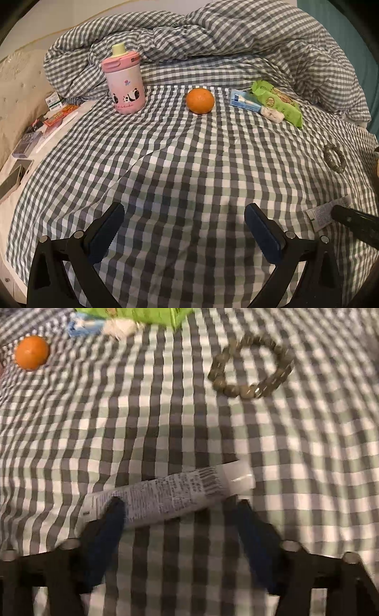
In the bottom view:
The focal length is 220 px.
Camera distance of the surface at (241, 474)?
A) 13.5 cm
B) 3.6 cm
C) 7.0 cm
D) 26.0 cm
A
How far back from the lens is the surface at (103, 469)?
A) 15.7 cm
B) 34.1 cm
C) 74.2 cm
A
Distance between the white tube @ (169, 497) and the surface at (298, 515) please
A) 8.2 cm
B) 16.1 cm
A
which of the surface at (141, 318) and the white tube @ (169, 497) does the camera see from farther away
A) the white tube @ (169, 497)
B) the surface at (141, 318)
B
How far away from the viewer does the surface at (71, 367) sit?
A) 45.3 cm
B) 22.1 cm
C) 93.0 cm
B
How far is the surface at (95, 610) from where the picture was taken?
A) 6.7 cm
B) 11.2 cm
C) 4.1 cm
B
